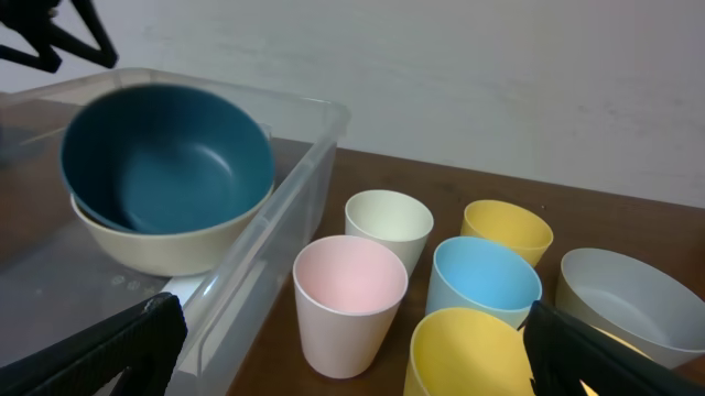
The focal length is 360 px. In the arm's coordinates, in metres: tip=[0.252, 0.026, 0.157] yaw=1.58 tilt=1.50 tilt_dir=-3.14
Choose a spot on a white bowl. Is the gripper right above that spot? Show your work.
White bowl: pixel (615, 293)
Where the gripper would land: below the picture
Error right in the picture ≈ 0.287 m
Error up in the picture ≈ 0.207 m
Picture right, in the arm's axes = (cos(yaw), sin(yaw)) = (cos(1.58), sin(1.58)) = (-0.009, 1.000)
Picture up, in the arm's axes = (-sin(yaw), cos(yaw)) = (-1.000, -0.009)
Move = error right × picture right + error up × picture up = 0.287 × (-0.009, 1.000) + 0.207 × (-1.000, -0.009) = (-0.210, 0.285) m
New position = tip + move = (0.252, 0.026) + (-0.210, 0.285) = (0.042, 0.311) m
Length of the move = √((-0.210)² + 0.285²) = 0.354 m
Lined up (within 0.02 m)? 0.354 ≥ 0.02, so no
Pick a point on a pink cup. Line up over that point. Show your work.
Pink cup: pixel (350, 279)
Where the gripper would land: below the picture
Error right in the picture ≈ 0.009 m
Error up in the picture ≈ 0.150 m
Picture right, in the arm's axes = (cos(yaw), sin(yaw)) = (cos(1.58), sin(1.58)) = (-0.009, 1.000)
Picture up, in the arm's axes = (-sin(yaw), cos(yaw)) = (-1.000, -0.009)
Move = error right × picture right + error up × picture up = 0.009 × (-0.009, 1.000) + 0.150 × (-1.000, -0.009) = (-0.150, 0.008) m
New position = tip + move = (0.252, 0.026) + (-0.150, 0.008) = (0.102, 0.034) m
Length of the move = √((-0.150)² + 0.008²) = 0.150 m
Already lined up (within 0.02 m)? 0.150 ≥ 0.02, so no
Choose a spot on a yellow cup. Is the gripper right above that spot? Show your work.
Yellow cup: pixel (498, 221)
Where the gripper would land: below the picture
Error right in the picture ≈ 0.153 m
Error up in the picture ≈ 0.231 m
Picture right, in the arm's axes = (cos(yaw), sin(yaw)) = (cos(1.58), sin(1.58)) = (-0.009, 1.000)
Picture up, in the arm's axes = (-sin(yaw), cos(yaw)) = (-1.000, -0.009)
Move = error right × picture right + error up × picture up = 0.153 × (-0.009, 1.000) + 0.231 × (-1.000, -0.009) = (-0.232, 0.151) m
New position = tip + move = (0.252, 0.026) + (-0.232, 0.151) = (0.020, 0.177) m
Length of the move = √((-0.232)² + 0.151²) = 0.277 m
Lined up (within 0.02 m)? 0.277 ≥ 0.02, so no
